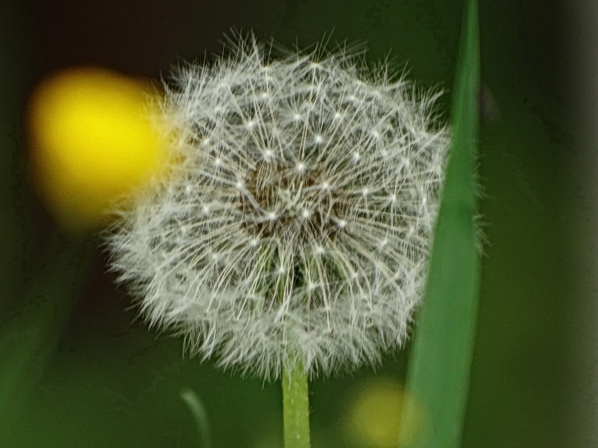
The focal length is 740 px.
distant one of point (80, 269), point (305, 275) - point (80, 269)
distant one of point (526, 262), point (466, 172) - point (526, 262)
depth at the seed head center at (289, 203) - 0.089 m
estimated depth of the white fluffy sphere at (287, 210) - 0.089 m
